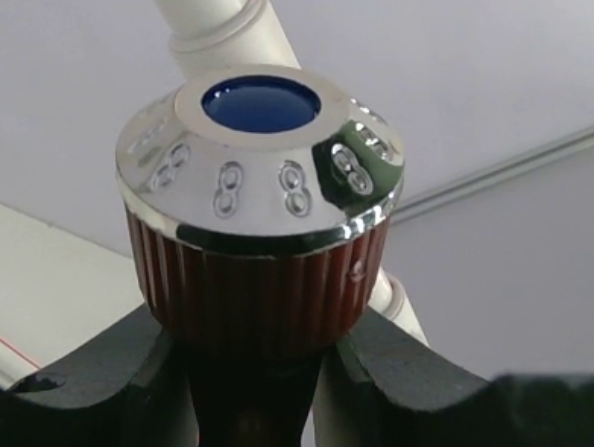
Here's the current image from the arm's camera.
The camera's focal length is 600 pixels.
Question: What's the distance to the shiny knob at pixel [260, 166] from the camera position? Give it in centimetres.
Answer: 7.7 cm.

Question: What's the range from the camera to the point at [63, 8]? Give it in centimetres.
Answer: 42.8 cm.

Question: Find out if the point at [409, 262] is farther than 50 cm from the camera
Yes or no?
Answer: Yes.

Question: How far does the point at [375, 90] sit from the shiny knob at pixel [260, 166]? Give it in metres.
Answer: 0.637 m.

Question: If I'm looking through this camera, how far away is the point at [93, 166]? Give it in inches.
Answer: 25.5 in.

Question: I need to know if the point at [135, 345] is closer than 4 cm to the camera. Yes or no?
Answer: No.

